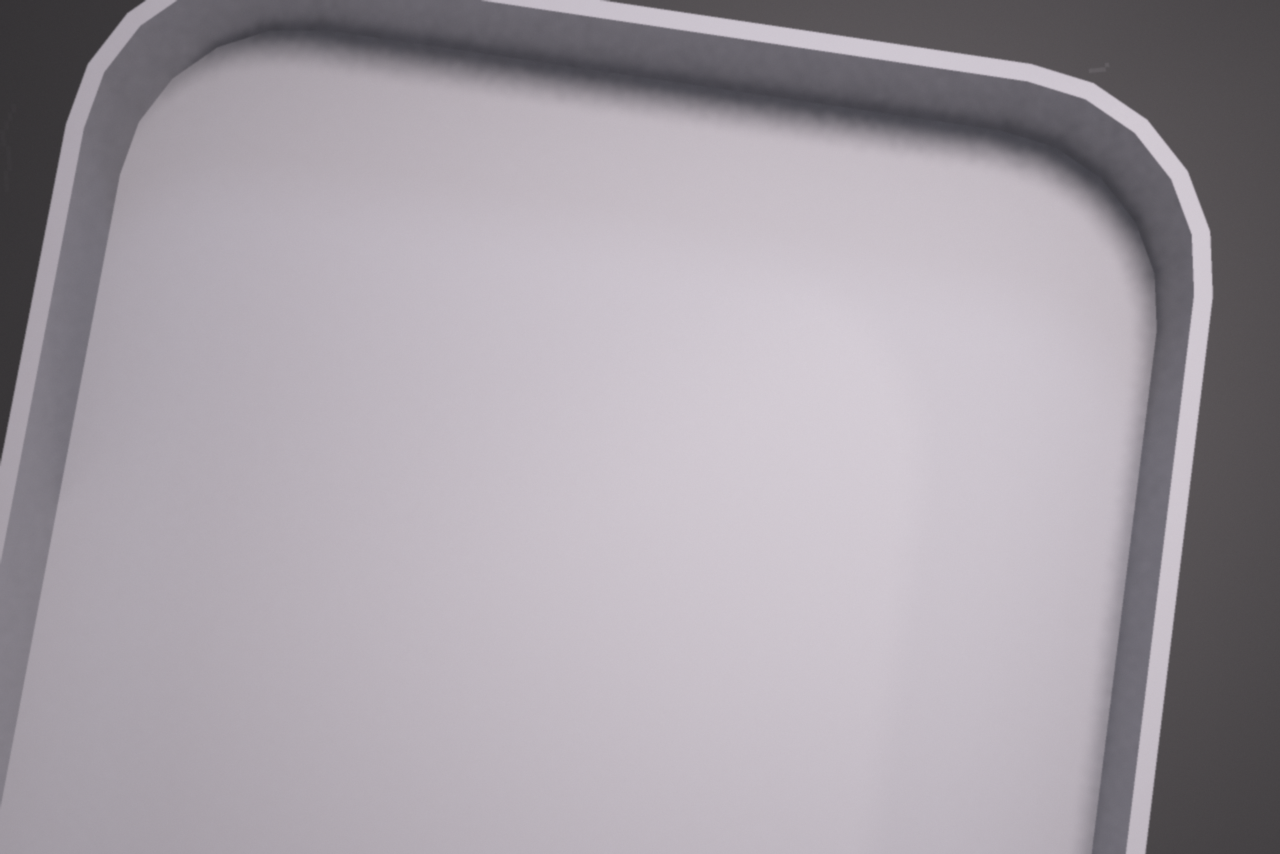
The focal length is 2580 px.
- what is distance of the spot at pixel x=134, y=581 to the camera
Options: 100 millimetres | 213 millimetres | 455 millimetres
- 455 millimetres
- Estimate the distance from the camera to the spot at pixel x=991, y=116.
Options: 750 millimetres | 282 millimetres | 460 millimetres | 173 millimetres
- 460 millimetres
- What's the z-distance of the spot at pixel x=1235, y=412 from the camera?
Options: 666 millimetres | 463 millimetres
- 463 millimetres
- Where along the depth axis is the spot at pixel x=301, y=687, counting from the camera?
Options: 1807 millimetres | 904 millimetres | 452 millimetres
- 452 millimetres
